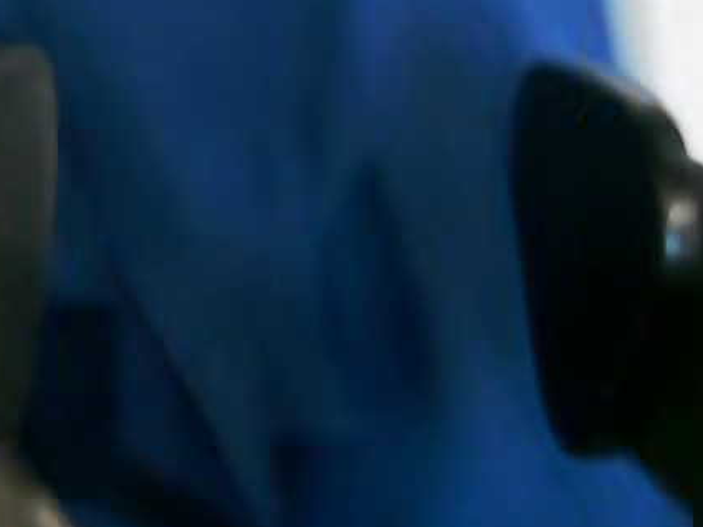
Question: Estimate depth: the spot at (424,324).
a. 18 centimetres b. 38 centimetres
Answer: a.

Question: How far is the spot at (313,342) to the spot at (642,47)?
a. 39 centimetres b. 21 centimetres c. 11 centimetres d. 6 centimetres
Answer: c.

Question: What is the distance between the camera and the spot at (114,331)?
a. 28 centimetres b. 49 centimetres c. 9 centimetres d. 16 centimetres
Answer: d.

